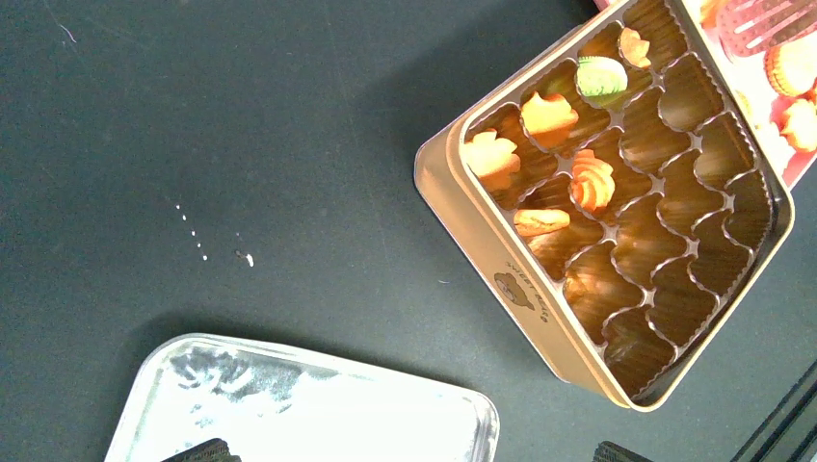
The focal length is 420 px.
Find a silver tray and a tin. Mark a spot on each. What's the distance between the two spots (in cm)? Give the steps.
Silver tray: at (299, 404), depth ≈ 20.6 cm
Tin: at (619, 289), depth ≈ 22.8 cm
Gap in the image plane ≈ 17.8 cm
Depth gap = 22.8 - 20.6 = 2.2 cm
Straight-line distance = √(gap in the image plane² + depth gap²) = √(17.8² + 2.2²) = 17.9 cm
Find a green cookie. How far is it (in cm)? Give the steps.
Position in the image: (599, 74)
Edges: (602, 57), (602, 95)
Size in the image = 95 - 57 = 38 px
True size ≈ 2.0 cm
Distance = focal length · true size / size in the image = 420 · 2.0 / 38 = 22.1 cm
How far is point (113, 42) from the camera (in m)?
0.189
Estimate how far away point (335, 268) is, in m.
0.219
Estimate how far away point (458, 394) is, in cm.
23.7
